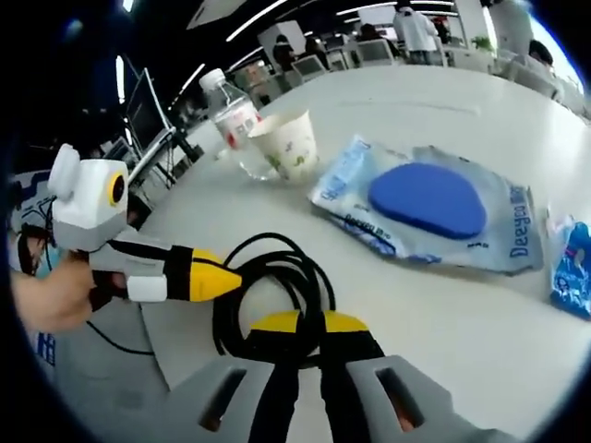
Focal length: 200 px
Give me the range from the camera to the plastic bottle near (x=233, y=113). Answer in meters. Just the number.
0.20

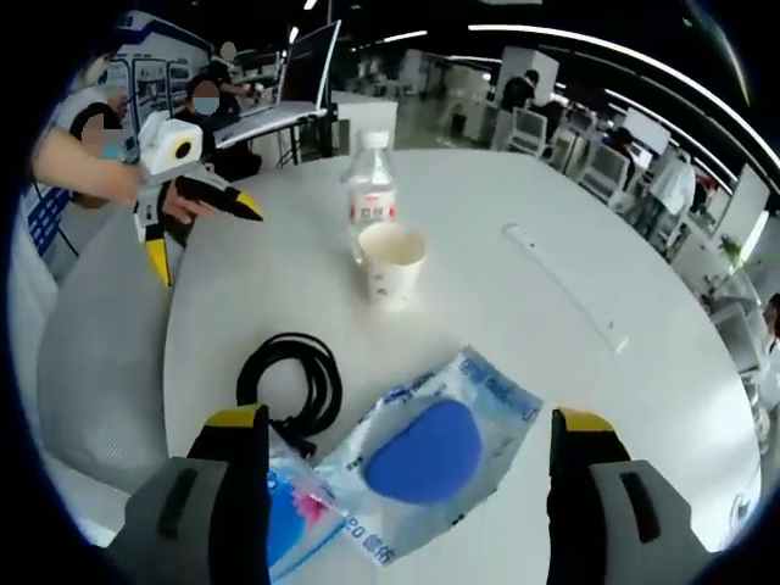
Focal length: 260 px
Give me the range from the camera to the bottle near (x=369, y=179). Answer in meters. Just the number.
0.25

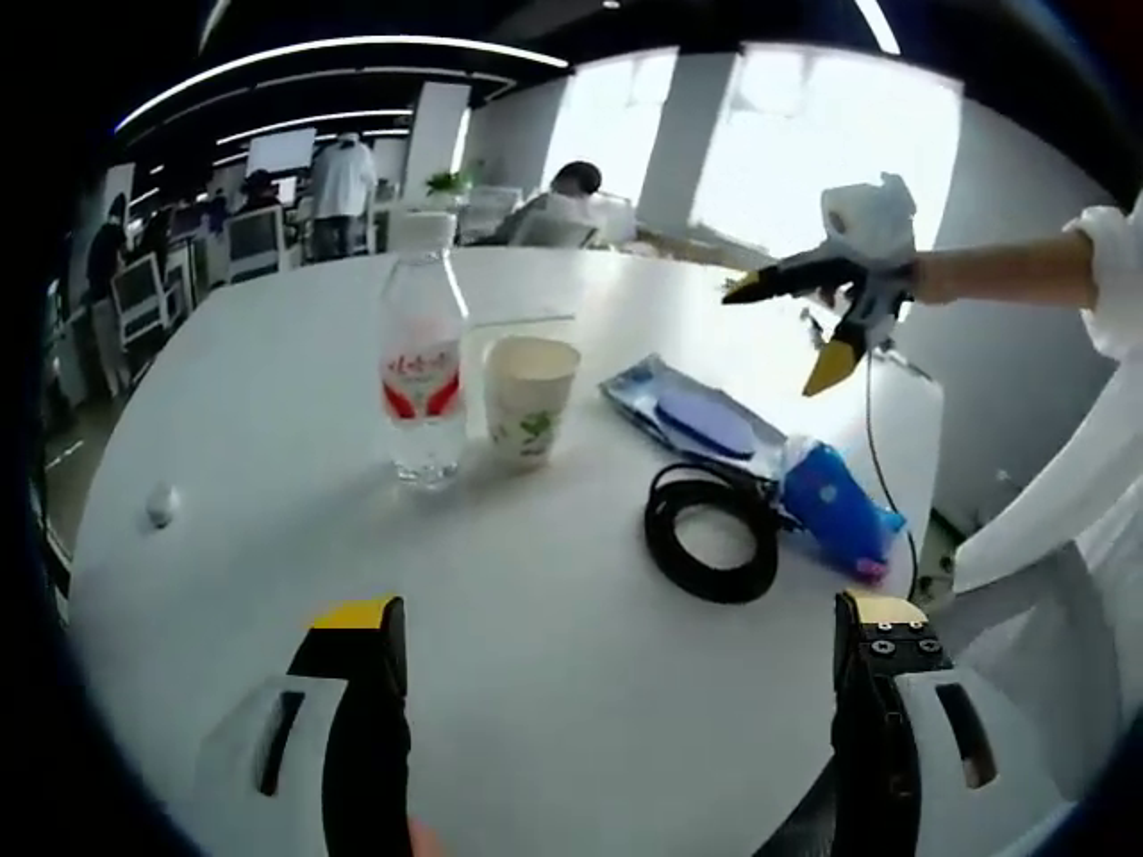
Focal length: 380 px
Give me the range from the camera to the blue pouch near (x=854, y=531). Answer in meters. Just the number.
0.25

